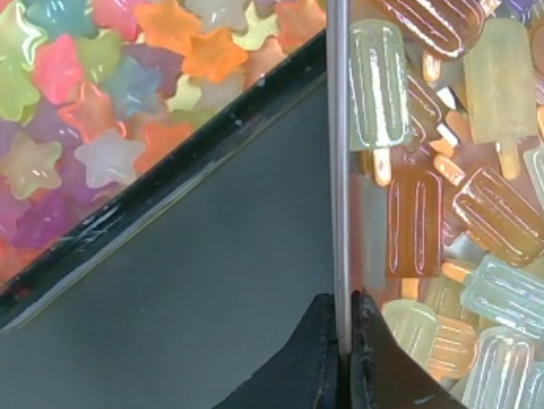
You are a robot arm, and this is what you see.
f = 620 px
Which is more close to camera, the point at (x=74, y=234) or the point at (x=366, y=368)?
Looks like the point at (x=366, y=368).
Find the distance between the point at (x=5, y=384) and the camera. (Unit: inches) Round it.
That's 9 inches.
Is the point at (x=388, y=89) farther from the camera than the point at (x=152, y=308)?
no
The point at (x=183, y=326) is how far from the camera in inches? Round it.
Maybe 9 inches.
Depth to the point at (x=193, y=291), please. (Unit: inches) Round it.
About 9 inches.
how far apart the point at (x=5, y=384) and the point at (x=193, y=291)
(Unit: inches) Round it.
About 3 inches apart.
